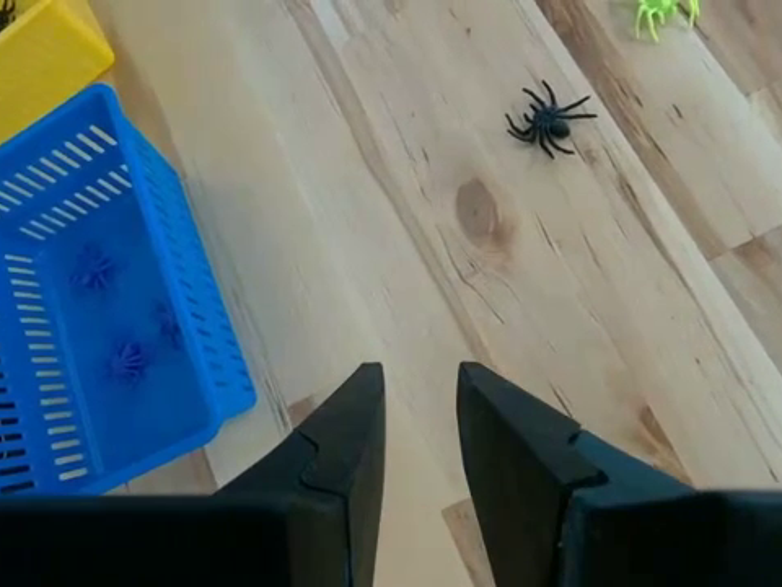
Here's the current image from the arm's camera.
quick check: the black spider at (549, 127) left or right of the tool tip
right
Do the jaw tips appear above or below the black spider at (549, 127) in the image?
below
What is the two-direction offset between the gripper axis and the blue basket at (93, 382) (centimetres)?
14.9 cm left, 7.5 cm down
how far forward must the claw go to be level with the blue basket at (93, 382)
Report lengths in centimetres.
approximately 13.0 cm
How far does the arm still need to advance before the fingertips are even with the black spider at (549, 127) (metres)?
approximately 0.134 m
